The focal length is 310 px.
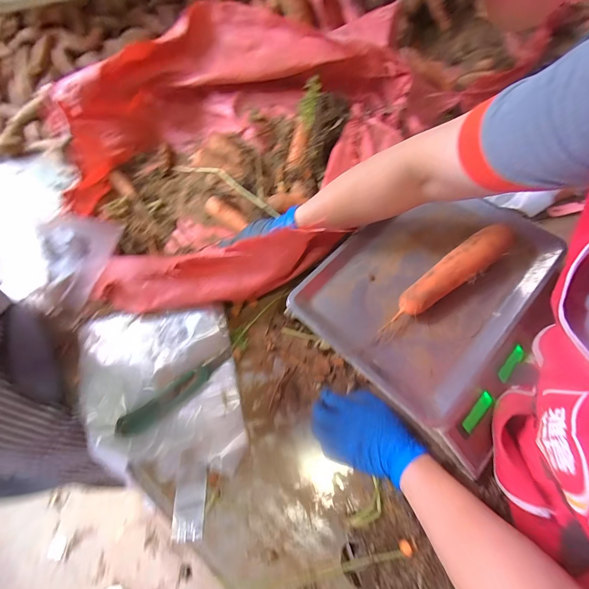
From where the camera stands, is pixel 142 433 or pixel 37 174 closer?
pixel 142 433

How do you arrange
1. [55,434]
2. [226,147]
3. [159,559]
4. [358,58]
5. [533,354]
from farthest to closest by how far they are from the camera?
1. [159,559]
2. [226,147]
3. [358,58]
4. [55,434]
5. [533,354]

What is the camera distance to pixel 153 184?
0.680 m

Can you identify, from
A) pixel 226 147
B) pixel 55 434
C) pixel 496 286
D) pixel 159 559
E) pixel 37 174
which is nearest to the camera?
pixel 496 286

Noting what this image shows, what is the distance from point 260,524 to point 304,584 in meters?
0.080

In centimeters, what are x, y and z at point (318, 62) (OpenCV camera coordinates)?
(4.6, -44.9, 60.1)

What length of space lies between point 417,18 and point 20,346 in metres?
1.144

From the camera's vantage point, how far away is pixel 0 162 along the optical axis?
2.547ft

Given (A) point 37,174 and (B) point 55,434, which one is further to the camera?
(A) point 37,174

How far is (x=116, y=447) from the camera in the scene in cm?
44.4

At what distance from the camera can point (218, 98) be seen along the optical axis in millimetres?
678

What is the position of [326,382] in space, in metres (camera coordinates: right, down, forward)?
(0.049, 0.135, 0.478)

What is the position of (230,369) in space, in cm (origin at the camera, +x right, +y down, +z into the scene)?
(-10.0, 11.8, 49.1)

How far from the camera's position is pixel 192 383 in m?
0.484

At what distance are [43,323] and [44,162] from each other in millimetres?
557

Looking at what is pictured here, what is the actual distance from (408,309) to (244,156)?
0.481 m

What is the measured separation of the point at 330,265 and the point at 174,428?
1.087 ft

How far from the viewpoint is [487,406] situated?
391 mm

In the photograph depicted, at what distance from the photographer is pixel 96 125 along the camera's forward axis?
0.677 m

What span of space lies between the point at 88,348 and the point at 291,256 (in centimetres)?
37.4

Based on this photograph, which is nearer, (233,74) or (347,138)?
(347,138)

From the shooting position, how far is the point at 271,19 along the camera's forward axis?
23.33 inches

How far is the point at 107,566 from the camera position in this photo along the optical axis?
3.440 feet
